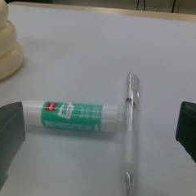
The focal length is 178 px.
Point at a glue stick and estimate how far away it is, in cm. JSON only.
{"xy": [71, 117], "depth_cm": 16.2}
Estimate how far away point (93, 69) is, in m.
0.249
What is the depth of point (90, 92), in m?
0.214
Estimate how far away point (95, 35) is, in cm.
33.1
